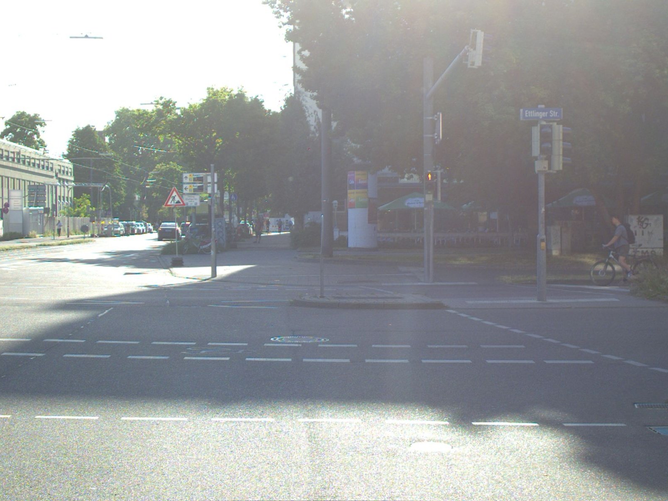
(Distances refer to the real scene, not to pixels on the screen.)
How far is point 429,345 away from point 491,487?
9.75m

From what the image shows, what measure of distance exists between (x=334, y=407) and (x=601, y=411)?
2313 millimetres

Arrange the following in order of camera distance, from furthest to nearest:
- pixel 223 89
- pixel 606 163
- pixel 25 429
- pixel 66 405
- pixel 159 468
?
1. pixel 223 89
2. pixel 606 163
3. pixel 66 405
4. pixel 25 429
5. pixel 159 468

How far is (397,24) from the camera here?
4593 centimetres

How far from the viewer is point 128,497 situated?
8.17 m

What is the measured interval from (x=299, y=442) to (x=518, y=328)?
35.7 feet

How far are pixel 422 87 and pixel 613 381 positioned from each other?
1248 inches

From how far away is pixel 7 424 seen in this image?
36.1 ft

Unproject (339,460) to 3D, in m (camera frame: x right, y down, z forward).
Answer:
(0.03, 1.39, 9.58)

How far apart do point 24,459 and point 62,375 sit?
17.1 feet

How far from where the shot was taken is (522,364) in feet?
53.5

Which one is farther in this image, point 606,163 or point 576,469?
point 606,163

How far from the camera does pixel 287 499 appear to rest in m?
8.22

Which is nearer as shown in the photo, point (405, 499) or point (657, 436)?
point (405, 499)

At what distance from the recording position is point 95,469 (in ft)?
30.0

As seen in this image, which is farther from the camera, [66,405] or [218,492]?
[66,405]

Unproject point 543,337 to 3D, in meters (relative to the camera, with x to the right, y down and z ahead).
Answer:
(2.85, 1.18, 19.50)

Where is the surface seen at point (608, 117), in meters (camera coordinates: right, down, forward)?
(8.14, -3.92, 42.64)

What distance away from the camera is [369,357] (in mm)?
16912

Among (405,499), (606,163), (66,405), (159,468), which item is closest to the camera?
(405,499)

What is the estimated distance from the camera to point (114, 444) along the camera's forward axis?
1014 cm

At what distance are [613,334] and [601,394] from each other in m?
6.30

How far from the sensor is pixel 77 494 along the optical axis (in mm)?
8275
